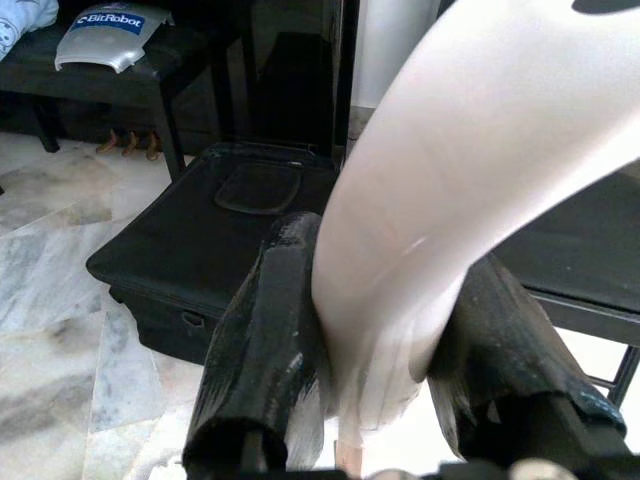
1. The point at column 267, row 43 closer than the point at column 40, row 370?
No
2. whats closer to the camera the point at column 90, row 294 or the point at column 367, row 241
The point at column 367, row 241
3. Find the distance between the point at column 453, row 316 and the camera. I need it in inches.
2.6 inches
4. How far apart are the point at column 367, row 241 and the point at column 546, row 263 in real space, point to point? I need it in inches.
20.6 inches
5. How far into the scene is the point at column 546, row 263, counting from the camera? I need it in inches.
20.2 inches
6. At what distance from the camera does the point at column 115, row 53 appear? I need it in inches.
31.0 inches
